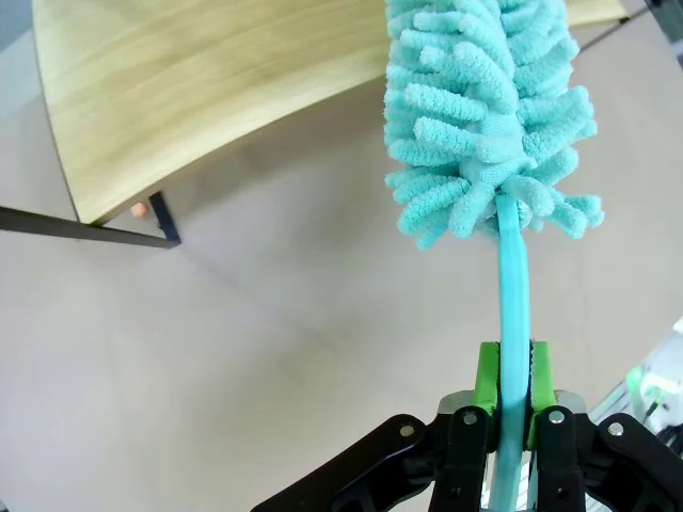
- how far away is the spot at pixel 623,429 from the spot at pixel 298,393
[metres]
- 0.318 m
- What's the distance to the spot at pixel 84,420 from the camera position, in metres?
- 0.257 m
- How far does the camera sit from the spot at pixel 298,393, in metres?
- 0.362 m
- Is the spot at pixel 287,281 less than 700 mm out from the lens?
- yes
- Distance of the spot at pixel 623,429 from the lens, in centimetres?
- 7.9 cm
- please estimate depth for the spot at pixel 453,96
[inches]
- 4.7 in
